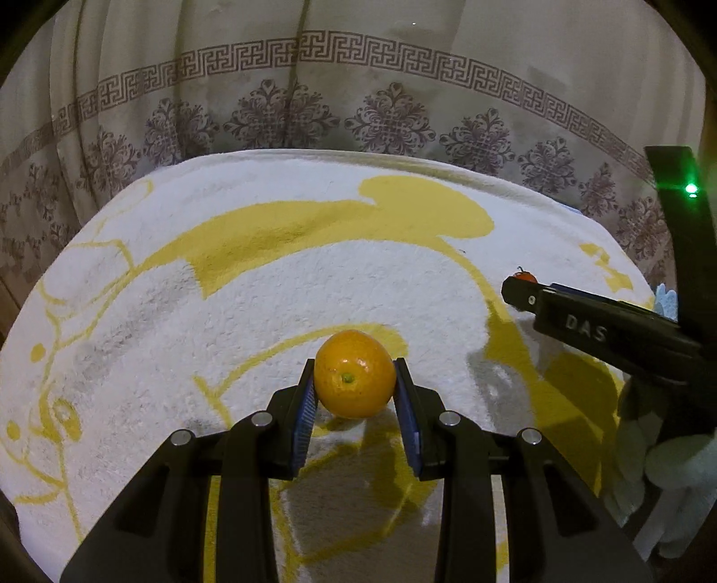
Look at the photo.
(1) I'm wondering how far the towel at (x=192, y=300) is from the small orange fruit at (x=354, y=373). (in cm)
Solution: 12.6 centimetres
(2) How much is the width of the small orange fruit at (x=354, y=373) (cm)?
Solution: 3.1 centimetres
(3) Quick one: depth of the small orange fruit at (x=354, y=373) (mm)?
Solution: 94 millimetres
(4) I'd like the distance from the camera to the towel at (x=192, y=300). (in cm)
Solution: 15.8 centimetres
